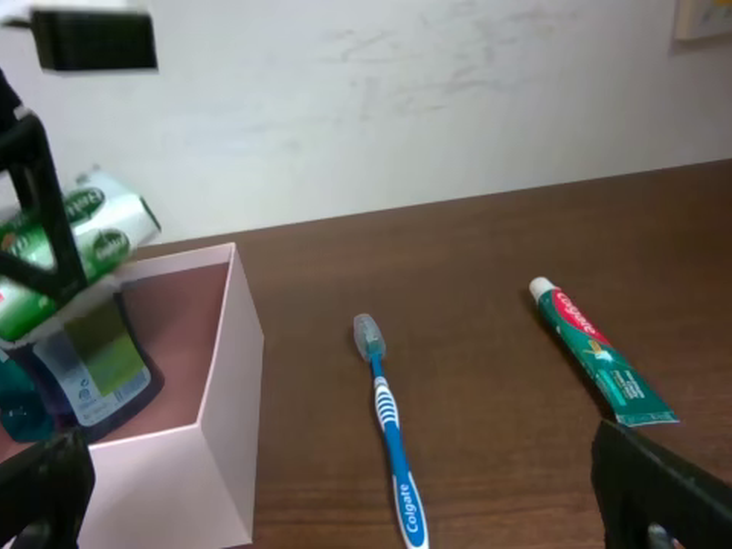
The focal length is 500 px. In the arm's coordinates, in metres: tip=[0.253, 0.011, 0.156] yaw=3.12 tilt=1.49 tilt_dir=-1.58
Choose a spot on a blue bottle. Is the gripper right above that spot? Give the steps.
Blue bottle: pixel (75, 374)
Spot straight below the gripper: below the image
Offset right in the image ≈ -0.190 m
Offset up in the image ≈ 0.186 m
Image right, in the arm's axes = (cos(yaw), sin(yaw)) = (cos(3.12), sin(3.12)) = (-1.000, 0.022)
Image up, in the arm's axes = (-sin(yaw), cos(yaw)) = (-0.022, -1.000)
Move = offset right × image right + offset up × image up = -0.190 × (-1.000, 0.022) + 0.186 × (-0.022, -1.000) = (0.186, -0.190) m
Goal = tip + move = (0.253, 0.011) + (0.186, -0.190) = (0.439, -0.179) m
Distance to move = √(0.186² + (-0.190)²) = 0.266 m
Lined up (within 0.02 m)? 0.266 ≥ 0.02, so no
